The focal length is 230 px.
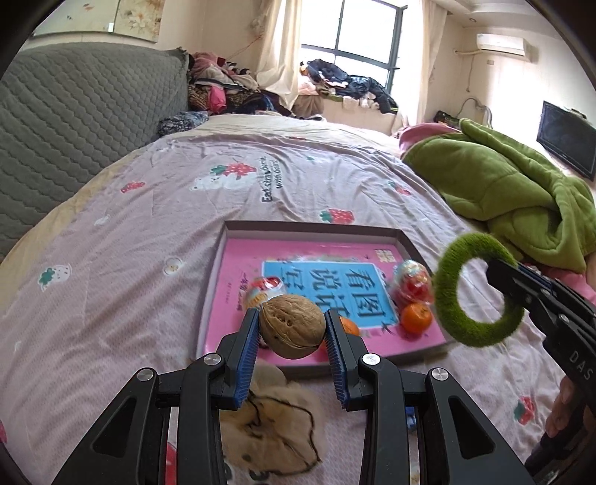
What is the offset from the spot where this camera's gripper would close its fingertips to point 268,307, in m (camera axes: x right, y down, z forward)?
(-0.013, -0.009, -0.021)

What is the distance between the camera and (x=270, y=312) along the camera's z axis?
4.26 inches

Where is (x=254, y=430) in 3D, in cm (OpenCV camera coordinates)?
(-3.0, 13.3, 13.7)

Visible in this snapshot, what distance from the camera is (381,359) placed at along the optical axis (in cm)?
7.6

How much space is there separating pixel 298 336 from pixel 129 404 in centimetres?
7.7

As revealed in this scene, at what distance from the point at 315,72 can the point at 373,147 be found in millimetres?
1988

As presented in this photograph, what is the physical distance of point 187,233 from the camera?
1.109 feet

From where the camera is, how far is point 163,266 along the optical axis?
280mm

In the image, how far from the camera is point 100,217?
0.342 meters

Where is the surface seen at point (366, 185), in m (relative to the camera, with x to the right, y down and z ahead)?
(0.188, -0.182, 0.560)

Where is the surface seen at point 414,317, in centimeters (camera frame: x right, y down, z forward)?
(13.7, 7.0, 23.3)

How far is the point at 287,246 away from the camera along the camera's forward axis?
13.73 inches

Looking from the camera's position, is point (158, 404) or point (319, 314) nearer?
point (158, 404)

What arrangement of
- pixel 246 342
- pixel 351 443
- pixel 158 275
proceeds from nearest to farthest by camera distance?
pixel 246 342 < pixel 351 443 < pixel 158 275

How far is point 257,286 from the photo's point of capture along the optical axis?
21.9cm

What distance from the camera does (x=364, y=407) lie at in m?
0.065

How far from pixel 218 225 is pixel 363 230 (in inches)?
9.47

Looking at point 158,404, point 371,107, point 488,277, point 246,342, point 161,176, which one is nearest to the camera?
point 158,404

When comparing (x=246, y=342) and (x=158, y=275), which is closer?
(x=246, y=342)

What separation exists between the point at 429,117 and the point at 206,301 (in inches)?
126.76

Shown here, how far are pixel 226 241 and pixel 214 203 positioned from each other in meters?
0.122

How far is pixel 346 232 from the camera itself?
1.209 feet

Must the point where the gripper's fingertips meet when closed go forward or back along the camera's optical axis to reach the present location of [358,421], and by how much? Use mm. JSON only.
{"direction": "forward", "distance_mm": 30}

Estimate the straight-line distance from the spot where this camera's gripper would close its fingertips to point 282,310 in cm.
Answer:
2.6

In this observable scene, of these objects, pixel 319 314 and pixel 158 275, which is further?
pixel 158 275

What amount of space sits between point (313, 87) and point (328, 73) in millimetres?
493

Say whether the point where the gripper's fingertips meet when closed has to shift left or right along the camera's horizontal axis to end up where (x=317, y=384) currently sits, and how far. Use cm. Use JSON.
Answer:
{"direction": "right", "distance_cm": 2.2}
